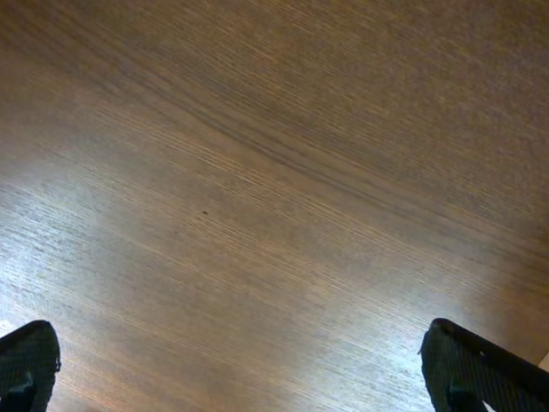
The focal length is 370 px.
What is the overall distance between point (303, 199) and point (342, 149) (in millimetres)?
44

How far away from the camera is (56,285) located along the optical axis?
0.31m

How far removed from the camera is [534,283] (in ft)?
0.91

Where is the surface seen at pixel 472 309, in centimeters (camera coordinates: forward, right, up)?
(28.8, 14.7, -7.7)

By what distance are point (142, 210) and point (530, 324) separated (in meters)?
0.30

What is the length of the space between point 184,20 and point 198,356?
266mm

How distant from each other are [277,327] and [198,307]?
0.07m

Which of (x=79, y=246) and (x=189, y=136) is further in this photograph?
(x=79, y=246)

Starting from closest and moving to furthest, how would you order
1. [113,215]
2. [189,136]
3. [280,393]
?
[189,136]
[113,215]
[280,393]

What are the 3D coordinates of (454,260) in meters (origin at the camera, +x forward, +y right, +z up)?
(0.275, 0.128, -0.039)

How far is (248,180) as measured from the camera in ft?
0.87

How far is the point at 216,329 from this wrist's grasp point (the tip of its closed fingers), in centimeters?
23.0

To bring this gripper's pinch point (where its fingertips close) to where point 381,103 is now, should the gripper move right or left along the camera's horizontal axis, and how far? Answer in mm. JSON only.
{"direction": "right", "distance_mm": 76}

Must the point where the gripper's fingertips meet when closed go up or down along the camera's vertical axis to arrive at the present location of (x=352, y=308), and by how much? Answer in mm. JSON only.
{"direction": "down", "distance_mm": 46}

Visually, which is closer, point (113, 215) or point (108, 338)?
point (113, 215)

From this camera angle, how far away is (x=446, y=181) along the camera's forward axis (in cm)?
25.7

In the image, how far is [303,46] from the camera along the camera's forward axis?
9.19 inches

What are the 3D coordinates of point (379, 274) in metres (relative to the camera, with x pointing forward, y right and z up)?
(0.283, 0.077, -0.051)

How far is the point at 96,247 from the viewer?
291mm

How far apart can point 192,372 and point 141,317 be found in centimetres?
7.0

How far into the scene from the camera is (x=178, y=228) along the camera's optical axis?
0.920 feet

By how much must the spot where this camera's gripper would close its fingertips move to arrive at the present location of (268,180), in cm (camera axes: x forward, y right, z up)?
(16.9, 0.4, 5.2)

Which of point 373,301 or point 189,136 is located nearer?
point 189,136

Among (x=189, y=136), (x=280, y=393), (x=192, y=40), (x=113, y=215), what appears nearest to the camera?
(x=192, y=40)

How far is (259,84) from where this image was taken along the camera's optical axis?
242 millimetres

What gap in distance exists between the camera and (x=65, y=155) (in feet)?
0.87

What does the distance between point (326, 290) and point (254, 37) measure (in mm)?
188
